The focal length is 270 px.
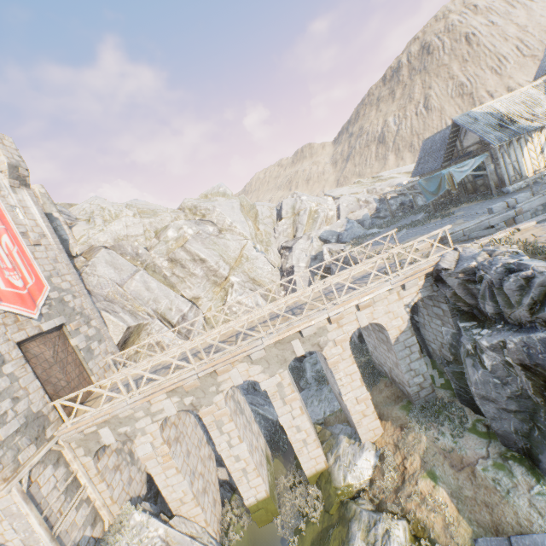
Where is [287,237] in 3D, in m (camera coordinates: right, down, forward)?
(1.66, -4.17, 32.12)

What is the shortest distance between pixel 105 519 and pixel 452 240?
843 inches

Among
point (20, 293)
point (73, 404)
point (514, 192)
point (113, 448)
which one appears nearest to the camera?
point (73, 404)

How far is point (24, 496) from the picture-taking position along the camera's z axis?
29.5 feet

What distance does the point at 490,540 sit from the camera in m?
8.09

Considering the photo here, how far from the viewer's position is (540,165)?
19359mm

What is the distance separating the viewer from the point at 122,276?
2216 cm

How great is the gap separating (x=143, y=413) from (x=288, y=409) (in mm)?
6196

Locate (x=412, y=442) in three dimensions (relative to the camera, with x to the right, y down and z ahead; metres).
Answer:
(5.80, 7.04, 11.34)

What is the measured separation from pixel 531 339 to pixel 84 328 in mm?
19769

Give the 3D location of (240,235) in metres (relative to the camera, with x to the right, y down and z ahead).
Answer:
(-3.69, -4.26, 30.64)

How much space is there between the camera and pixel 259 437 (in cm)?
1534

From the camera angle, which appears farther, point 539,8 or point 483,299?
point 539,8

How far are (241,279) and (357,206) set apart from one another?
1784 cm

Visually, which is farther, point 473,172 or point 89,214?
point 89,214

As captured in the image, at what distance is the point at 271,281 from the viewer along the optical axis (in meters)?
29.3

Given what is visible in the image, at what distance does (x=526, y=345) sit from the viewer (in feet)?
27.1

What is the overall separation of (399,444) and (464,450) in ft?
8.03

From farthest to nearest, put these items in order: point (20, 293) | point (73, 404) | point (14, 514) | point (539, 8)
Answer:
point (539, 8) > point (20, 293) > point (73, 404) > point (14, 514)

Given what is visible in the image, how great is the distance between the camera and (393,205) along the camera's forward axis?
3164 cm

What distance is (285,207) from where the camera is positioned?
1359 inches

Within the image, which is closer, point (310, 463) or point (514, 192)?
point (310, 463)

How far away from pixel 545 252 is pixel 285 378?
400 inches
